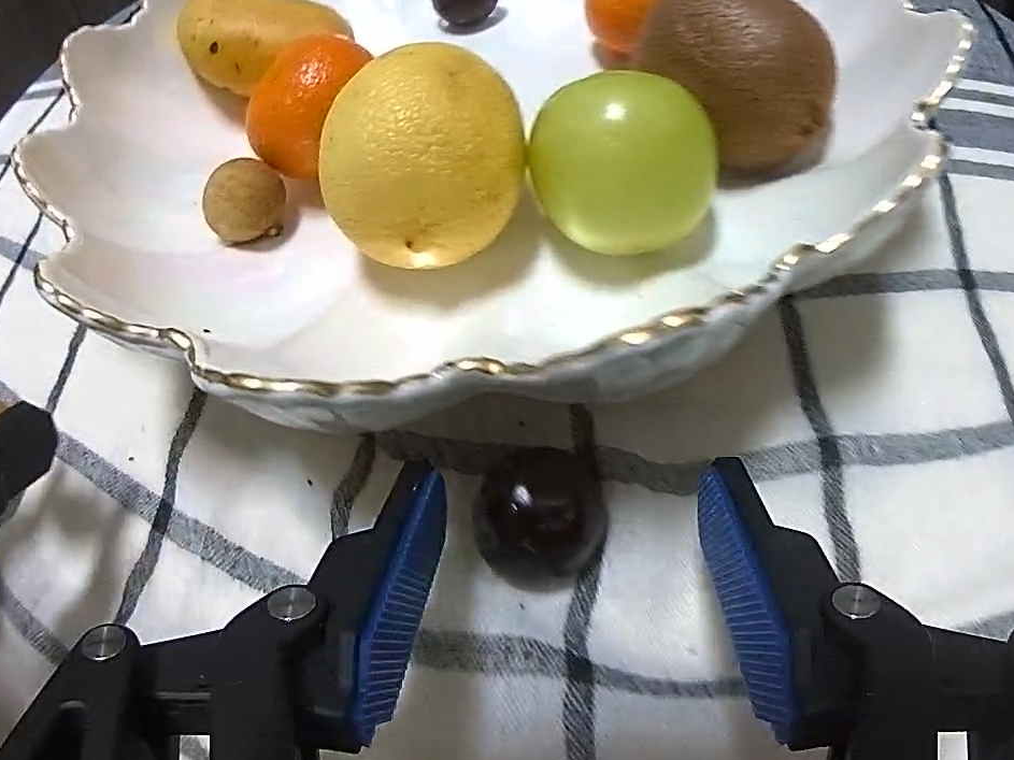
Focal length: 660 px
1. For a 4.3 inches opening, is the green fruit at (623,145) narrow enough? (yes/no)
Yes
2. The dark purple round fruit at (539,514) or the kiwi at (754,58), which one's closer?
dark purple round fruit
